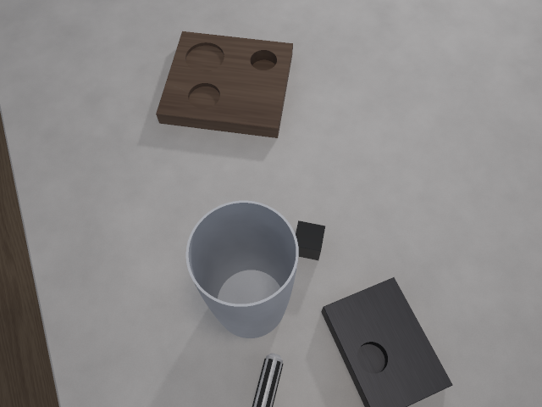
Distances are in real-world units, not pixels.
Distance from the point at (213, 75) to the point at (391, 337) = 0.31 m
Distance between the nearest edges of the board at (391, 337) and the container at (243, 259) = 0.03 m
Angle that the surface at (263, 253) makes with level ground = 87 deg
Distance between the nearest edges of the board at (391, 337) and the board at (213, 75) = 0.17 m
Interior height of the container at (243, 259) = 0.12 m
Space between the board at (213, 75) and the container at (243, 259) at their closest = 0.14 m
